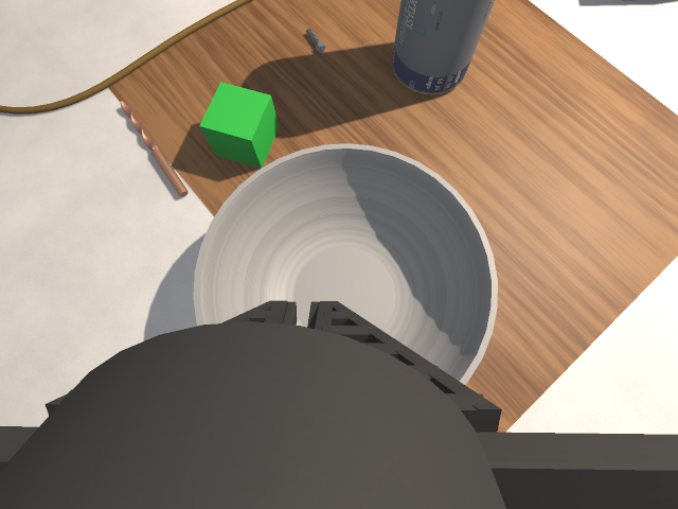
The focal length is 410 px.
The estimated depth of the cube @ (241, 124) from the camera is 24.4 cm.
Relative to the camera, the point at (677, 333) sits at a depth of 23.8 cm.
The point at (357, 252) sits 25.0 cm from the camera.
